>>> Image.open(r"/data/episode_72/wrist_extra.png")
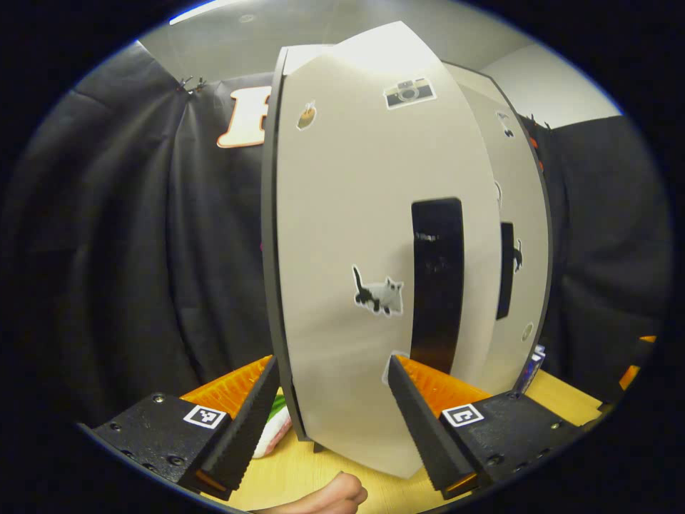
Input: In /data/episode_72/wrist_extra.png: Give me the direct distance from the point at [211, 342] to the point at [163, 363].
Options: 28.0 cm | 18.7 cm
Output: 18.7 cm
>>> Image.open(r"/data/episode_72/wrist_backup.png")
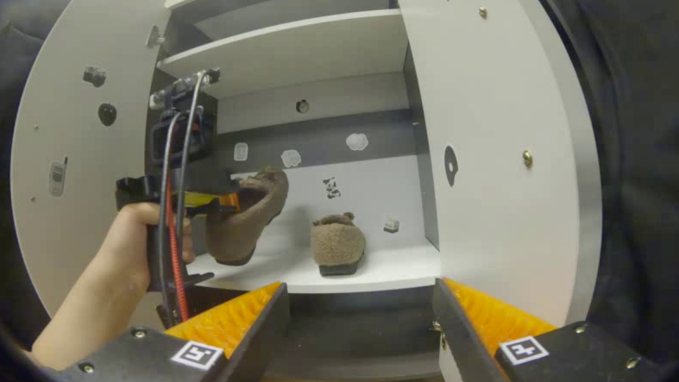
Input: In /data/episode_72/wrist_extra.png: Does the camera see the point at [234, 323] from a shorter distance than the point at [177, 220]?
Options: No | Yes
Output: No
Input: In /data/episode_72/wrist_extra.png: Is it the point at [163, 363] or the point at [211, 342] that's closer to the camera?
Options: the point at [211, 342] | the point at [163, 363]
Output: the point at [163, 363]
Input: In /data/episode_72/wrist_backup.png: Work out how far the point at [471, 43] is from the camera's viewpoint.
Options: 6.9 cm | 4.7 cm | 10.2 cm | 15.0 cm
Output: 15.0 cm
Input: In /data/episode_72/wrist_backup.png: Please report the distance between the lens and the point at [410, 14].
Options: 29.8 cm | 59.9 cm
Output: 29.8 cm
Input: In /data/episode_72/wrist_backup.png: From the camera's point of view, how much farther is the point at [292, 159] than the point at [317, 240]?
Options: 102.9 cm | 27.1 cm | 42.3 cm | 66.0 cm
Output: 27.1 cm
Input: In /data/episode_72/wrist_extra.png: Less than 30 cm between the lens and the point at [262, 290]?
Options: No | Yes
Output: No
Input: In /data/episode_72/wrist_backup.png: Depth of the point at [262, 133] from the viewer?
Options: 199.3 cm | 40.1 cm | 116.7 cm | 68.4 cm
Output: 68.4 cm
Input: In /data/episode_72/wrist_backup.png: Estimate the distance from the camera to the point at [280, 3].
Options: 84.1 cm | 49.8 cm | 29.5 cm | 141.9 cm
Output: 49.8 cm
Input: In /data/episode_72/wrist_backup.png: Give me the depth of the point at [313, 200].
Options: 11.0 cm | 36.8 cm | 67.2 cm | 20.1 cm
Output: 67.2 cm
